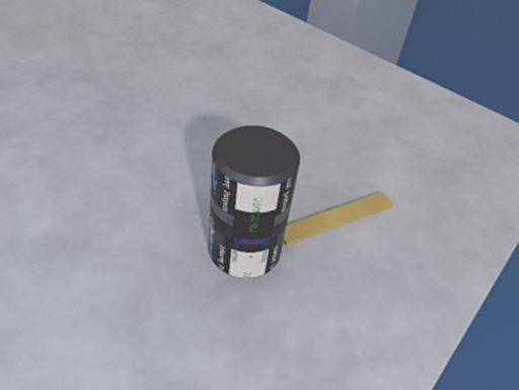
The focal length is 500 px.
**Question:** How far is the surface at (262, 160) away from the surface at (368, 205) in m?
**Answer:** approximately 0.182 meters

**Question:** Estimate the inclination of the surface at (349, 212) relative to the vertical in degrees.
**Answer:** approximately 89°

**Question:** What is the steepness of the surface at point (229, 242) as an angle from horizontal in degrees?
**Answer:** approximately 90°

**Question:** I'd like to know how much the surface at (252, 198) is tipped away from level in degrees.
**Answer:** approximately 90°

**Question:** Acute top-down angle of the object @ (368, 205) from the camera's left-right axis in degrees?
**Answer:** approximately 28°

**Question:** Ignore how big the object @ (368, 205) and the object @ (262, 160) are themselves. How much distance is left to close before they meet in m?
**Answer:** approximately 0.004 meters

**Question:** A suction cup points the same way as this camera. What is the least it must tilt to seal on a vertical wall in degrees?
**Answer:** approximately 46°

